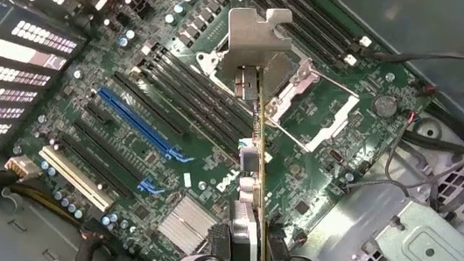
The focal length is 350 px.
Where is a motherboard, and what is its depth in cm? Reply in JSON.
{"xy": [134, 140], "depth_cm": 34.2}
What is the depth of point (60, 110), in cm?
34.6
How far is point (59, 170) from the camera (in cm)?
33.4
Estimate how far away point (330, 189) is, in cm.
33.2
